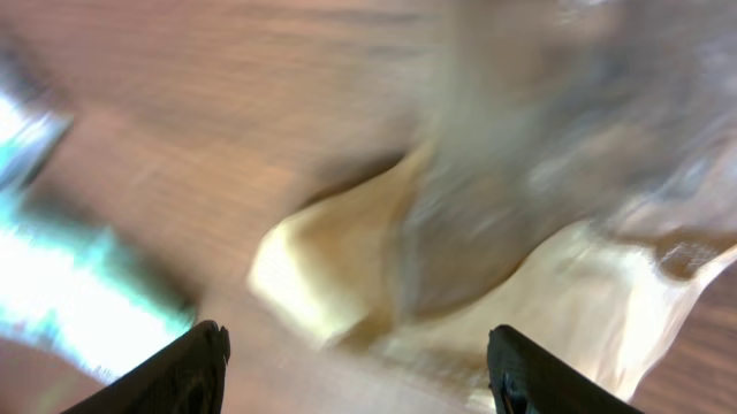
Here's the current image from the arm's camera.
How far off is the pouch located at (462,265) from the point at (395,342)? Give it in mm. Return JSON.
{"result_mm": 52}

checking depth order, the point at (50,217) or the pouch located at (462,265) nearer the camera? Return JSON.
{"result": "pouch located at (462,265)"}

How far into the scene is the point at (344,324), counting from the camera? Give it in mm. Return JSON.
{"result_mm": 172}

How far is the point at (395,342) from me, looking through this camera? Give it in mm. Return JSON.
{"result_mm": 169}

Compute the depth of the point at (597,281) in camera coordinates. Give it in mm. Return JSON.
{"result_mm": 130}

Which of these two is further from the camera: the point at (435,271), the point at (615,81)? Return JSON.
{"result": "point at (435,271)"}

